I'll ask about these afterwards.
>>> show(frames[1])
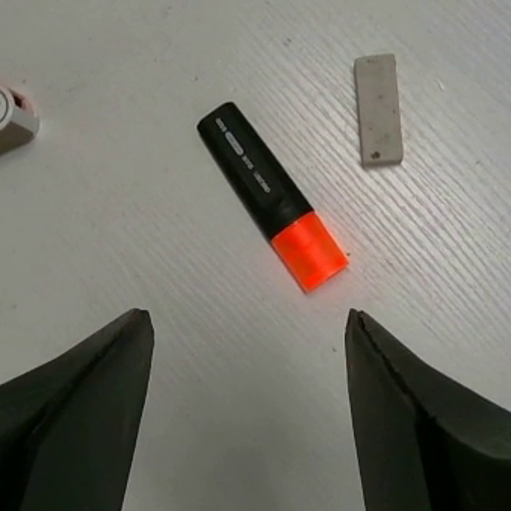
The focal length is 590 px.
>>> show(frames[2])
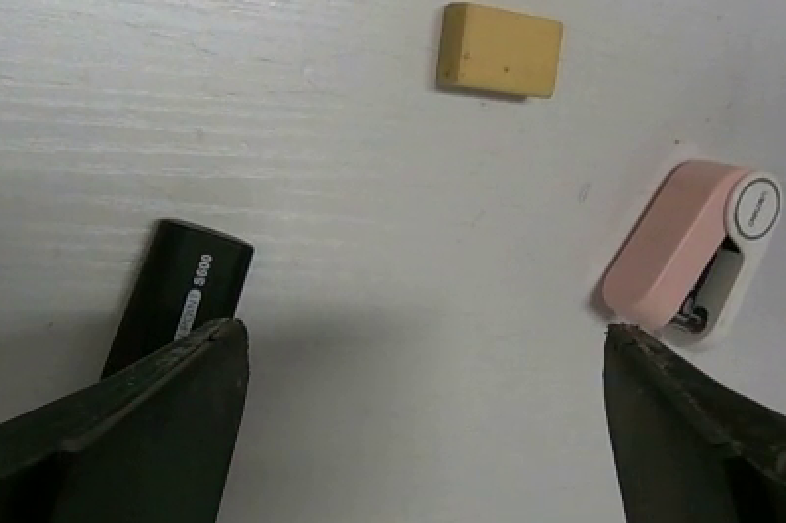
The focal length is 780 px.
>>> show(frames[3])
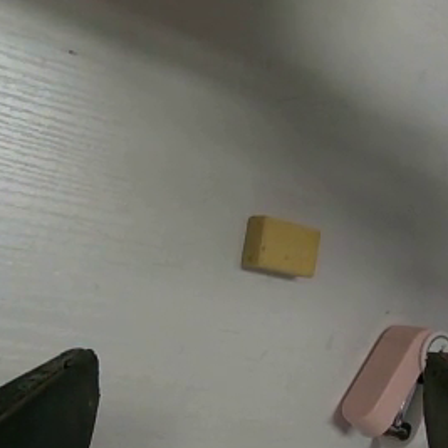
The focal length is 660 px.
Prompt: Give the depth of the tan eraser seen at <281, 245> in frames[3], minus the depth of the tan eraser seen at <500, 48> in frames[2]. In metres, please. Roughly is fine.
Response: 0.08 m

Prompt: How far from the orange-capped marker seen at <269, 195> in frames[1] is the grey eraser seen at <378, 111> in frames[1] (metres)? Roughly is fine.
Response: roughly 0.07 m

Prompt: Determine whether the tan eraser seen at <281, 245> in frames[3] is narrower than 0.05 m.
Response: yes

